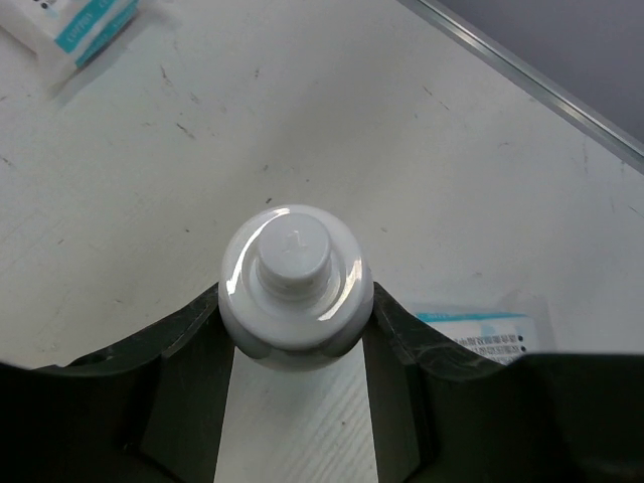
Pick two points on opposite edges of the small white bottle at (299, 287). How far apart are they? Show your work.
Actual size ~ 4.3 cm
Opposite edges: (219, 287), (372, 287)
Apparent size = 372 - 219 = 153 px
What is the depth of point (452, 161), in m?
0.268
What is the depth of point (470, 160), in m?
0.270
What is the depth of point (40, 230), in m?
0.219
